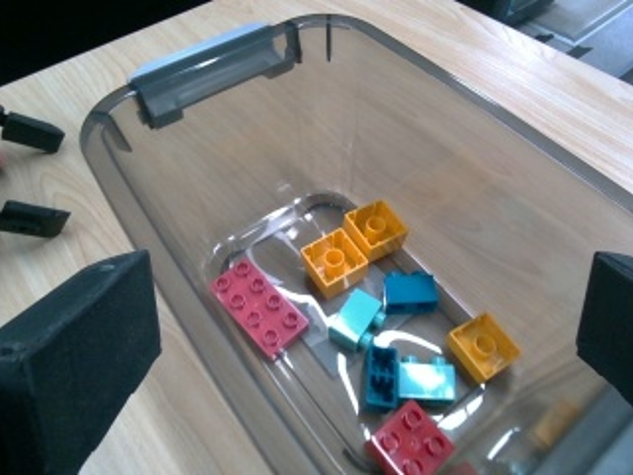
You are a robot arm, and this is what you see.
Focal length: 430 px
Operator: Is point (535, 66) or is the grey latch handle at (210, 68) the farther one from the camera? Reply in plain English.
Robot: It's point (535, 66).
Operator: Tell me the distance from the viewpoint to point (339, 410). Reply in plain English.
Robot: 24.3 cm from the camera.
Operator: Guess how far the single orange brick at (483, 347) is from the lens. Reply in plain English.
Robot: 25.0 cm, roughly.
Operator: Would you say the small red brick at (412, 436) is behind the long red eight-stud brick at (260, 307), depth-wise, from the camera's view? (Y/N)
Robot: N.
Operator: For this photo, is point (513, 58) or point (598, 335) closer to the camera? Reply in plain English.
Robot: It looks like point (598, 335) is nearer.
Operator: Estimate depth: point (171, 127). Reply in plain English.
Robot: The depth is 23.5 cm.
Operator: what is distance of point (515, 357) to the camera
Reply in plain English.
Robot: It's about 24.7 cm away.
